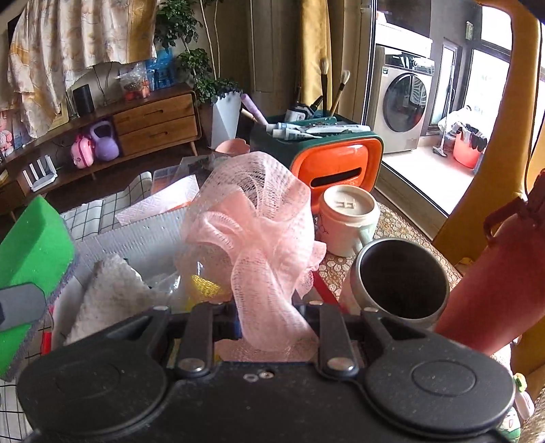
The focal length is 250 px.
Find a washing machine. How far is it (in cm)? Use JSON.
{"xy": [405, 102], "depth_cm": 140.7}
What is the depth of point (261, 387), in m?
0.051
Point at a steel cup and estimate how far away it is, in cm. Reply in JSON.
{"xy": [402, 279], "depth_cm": 20.0}
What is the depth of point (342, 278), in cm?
30.3
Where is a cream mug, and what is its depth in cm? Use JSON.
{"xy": [347, 218], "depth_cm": 28.8}
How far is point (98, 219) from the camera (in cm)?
41.7
